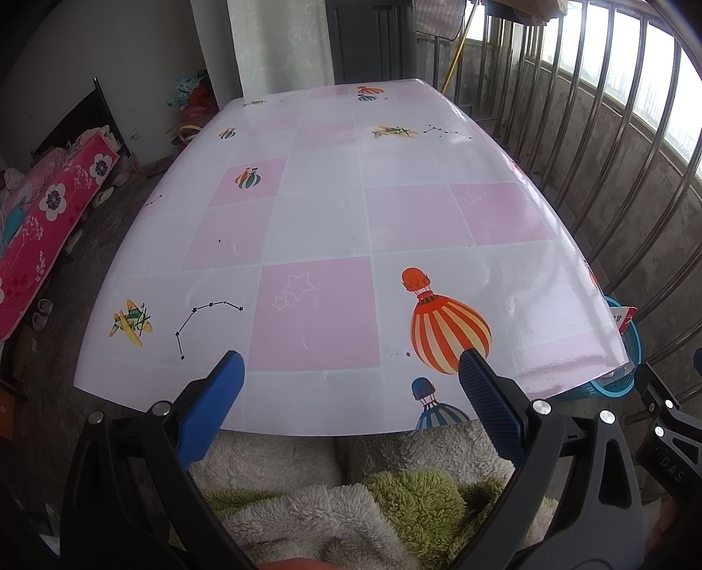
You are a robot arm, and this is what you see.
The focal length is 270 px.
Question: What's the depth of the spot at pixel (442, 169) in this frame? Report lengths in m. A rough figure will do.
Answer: 0.32 metres.

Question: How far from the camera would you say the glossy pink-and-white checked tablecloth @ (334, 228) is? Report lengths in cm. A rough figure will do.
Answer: 27 centimetres.

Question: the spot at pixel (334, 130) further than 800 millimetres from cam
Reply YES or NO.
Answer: NO.

